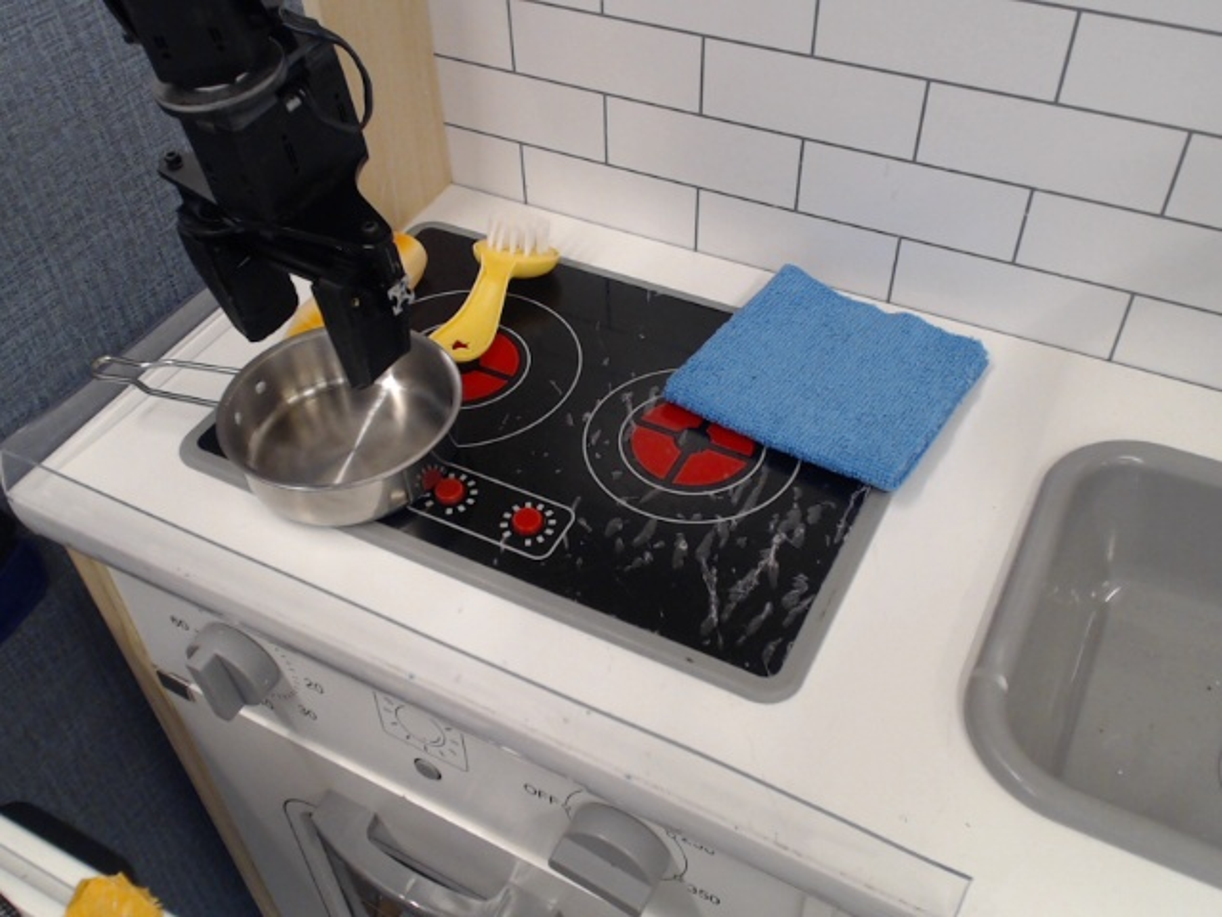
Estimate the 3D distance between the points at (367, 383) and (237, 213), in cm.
7.0
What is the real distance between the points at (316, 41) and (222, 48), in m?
0.034
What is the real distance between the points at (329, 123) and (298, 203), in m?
0.027
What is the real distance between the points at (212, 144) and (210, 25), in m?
0.040
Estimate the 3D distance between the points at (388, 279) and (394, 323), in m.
0.038
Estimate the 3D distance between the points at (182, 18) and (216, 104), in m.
0.024
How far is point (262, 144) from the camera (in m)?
0.352
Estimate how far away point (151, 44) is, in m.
0.328
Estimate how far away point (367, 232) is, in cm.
35.7
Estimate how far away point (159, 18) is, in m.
0.322
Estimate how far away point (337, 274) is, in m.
0.368
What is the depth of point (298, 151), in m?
0.365
